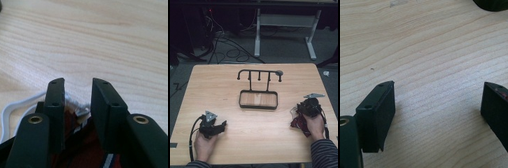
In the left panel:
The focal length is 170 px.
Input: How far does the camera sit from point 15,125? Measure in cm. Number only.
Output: 12.0
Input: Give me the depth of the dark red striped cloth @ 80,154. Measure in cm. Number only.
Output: 9.7
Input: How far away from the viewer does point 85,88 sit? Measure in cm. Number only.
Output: 14.0
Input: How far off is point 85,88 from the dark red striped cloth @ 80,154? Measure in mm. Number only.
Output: 56
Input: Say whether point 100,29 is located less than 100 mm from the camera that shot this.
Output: no
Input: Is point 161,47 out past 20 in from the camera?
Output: no
